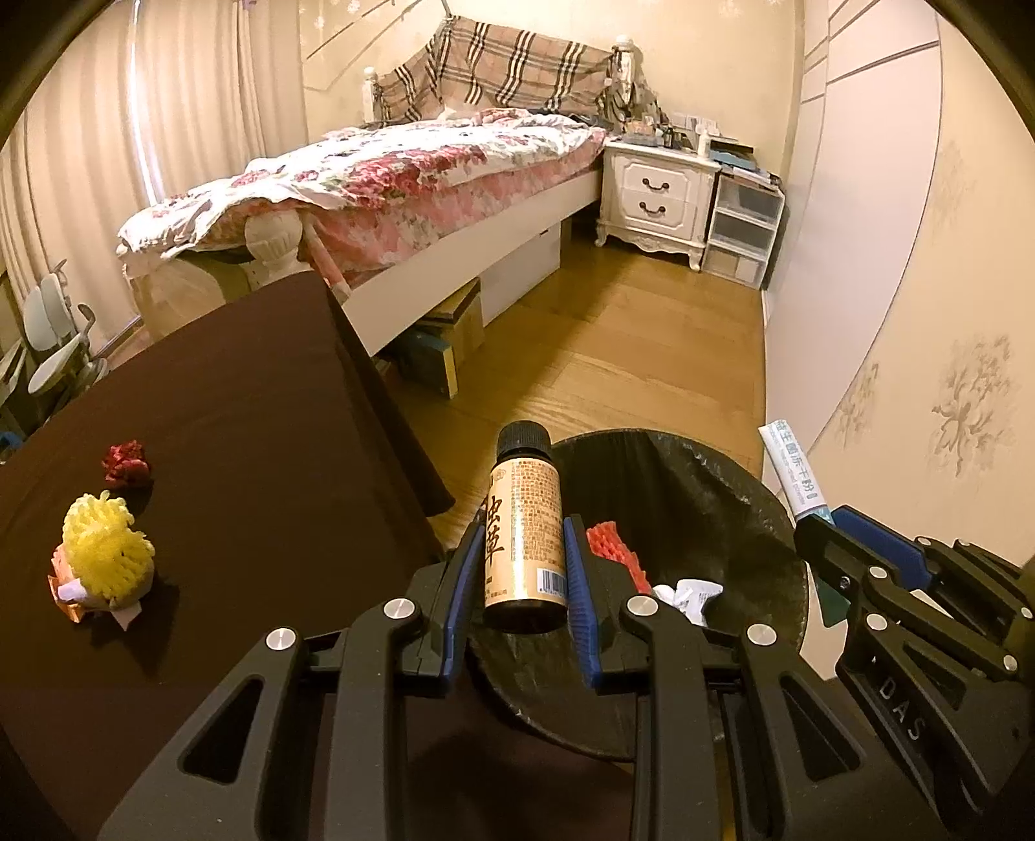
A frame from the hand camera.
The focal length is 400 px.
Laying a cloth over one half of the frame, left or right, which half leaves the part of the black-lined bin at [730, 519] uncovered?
left
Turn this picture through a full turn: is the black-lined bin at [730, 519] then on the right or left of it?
right
